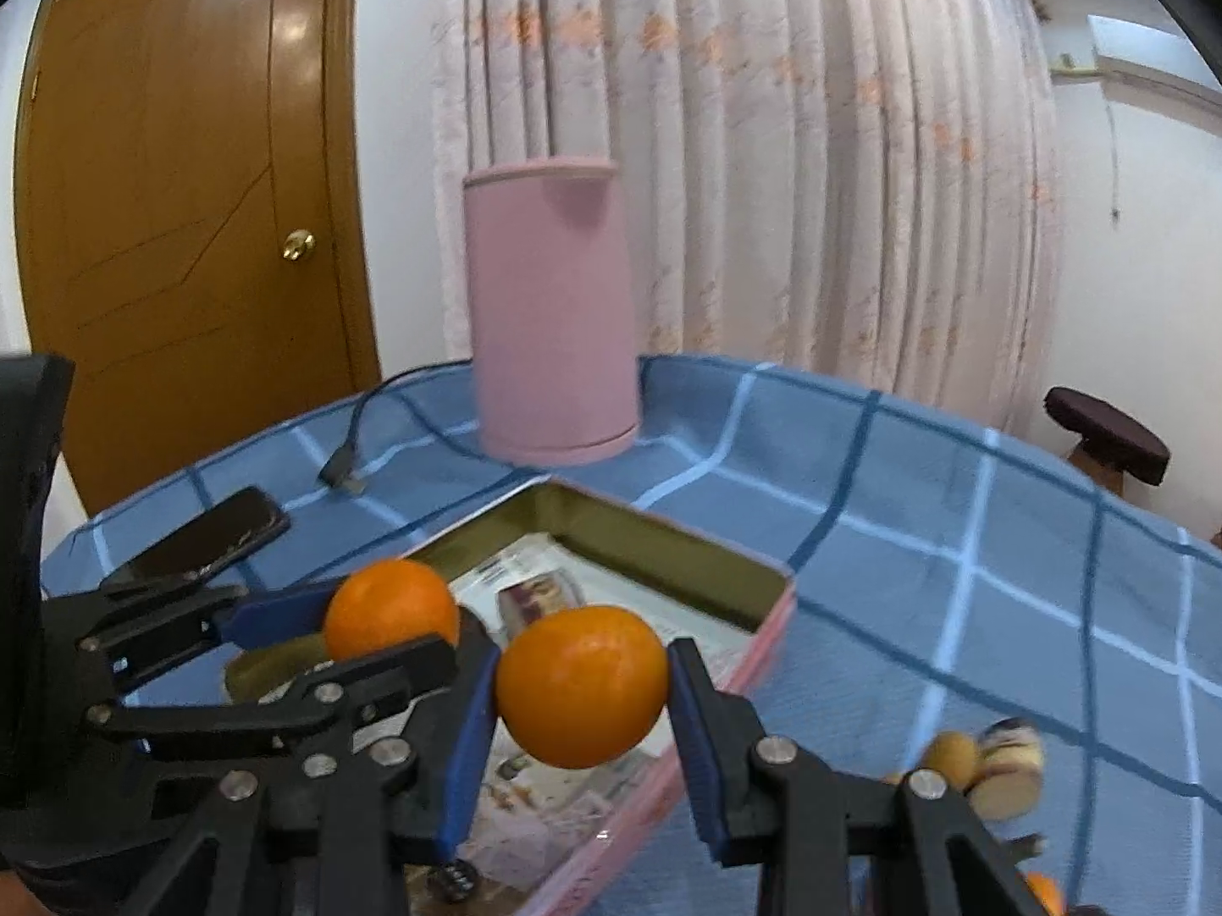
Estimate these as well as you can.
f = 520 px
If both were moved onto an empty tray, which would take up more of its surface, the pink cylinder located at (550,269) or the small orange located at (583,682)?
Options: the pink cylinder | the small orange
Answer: the pink cylinder
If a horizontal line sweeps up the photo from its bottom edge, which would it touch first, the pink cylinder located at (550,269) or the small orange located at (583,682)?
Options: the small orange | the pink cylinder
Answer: the small orange
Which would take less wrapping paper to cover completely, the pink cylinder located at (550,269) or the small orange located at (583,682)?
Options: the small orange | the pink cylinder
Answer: the small orange
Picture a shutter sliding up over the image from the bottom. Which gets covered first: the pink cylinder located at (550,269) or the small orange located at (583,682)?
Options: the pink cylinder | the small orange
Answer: the small orange
